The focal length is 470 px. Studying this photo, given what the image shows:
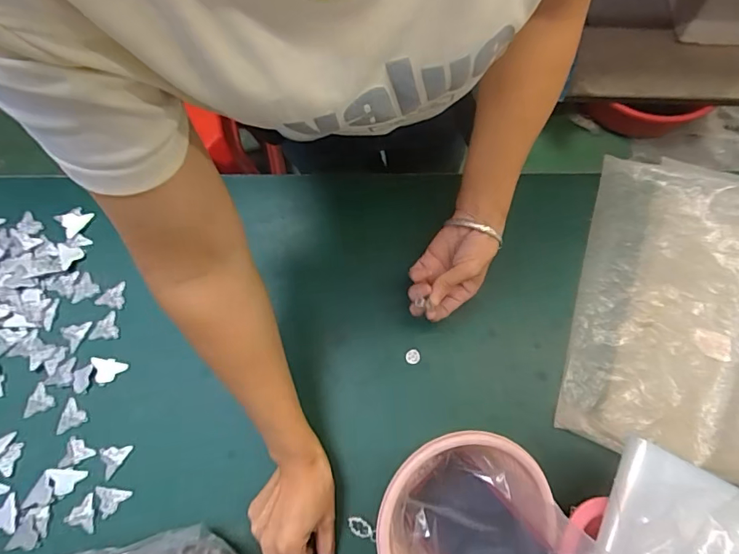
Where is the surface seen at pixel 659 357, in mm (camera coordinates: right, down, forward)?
(326, 90, 488)

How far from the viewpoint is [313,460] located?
458 mm

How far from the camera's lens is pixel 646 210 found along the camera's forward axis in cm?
53.2

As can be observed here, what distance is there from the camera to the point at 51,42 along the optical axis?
0.22 metres

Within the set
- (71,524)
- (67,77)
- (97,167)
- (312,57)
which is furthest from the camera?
(71,524)

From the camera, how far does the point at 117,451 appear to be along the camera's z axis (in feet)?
1.75

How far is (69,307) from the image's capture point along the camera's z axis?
0.58 meters

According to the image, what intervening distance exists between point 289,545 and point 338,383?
15.5 centimetres

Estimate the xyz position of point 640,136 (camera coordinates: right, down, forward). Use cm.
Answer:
(85.1, -43.8, 134.3)

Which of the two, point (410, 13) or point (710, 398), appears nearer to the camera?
point (410, 13)

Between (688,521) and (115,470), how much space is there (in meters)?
0.53

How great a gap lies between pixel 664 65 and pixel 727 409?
4.080 ft

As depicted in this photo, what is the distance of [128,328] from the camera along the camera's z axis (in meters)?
0.57

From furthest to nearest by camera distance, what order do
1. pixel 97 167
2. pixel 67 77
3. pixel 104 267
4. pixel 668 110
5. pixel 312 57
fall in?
pixel 668 110 → pixel 104 267 → pixel 97 167 → pixel 312 57 → pixel 67 77

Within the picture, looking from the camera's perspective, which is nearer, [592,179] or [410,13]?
[410,13]

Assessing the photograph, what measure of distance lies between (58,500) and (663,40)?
5.464 feet

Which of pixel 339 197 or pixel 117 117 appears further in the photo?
pixel 339 197

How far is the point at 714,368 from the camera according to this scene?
479 millimetres

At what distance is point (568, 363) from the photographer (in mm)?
503

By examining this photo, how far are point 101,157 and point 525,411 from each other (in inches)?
17.07

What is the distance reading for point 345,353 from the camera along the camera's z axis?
1.774ft

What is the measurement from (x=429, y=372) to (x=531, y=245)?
19.4cm

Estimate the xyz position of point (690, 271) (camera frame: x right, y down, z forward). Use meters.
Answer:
(0.381, -0.006, 0.507)
